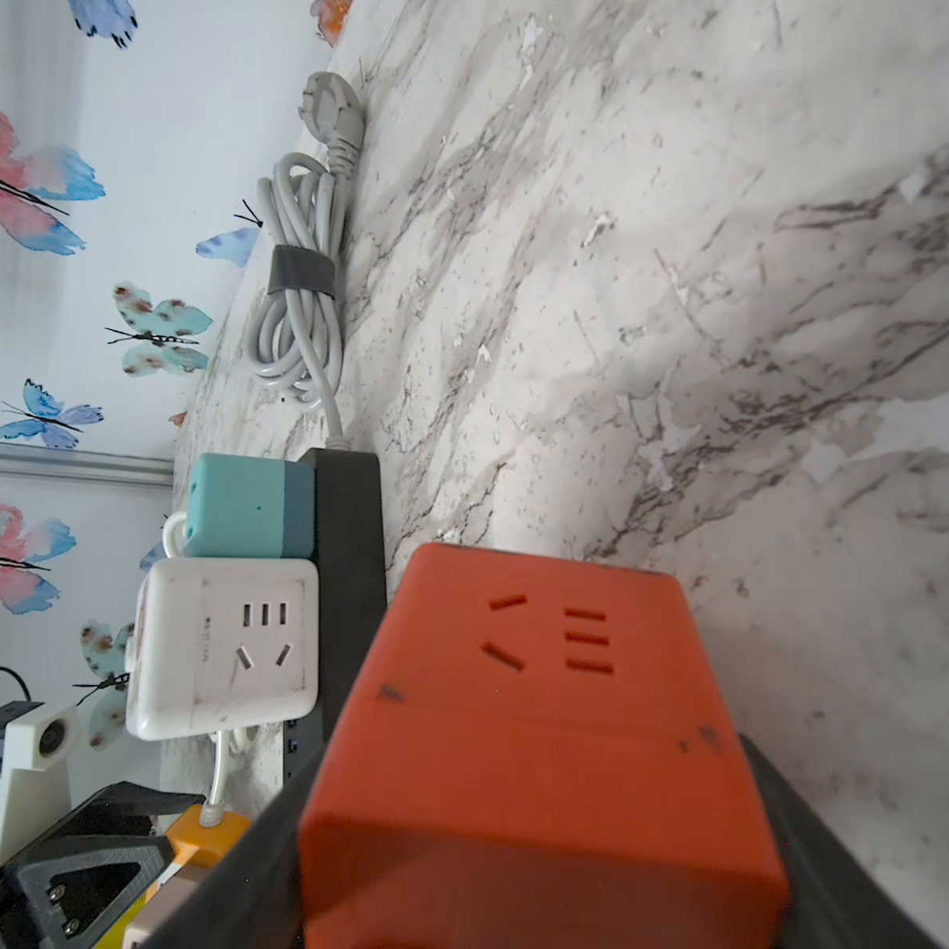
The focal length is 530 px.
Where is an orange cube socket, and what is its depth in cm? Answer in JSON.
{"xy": [538, 805], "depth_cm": 6.5}
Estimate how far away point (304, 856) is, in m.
0.063
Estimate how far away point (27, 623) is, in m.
0.666
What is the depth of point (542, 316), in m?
0.183
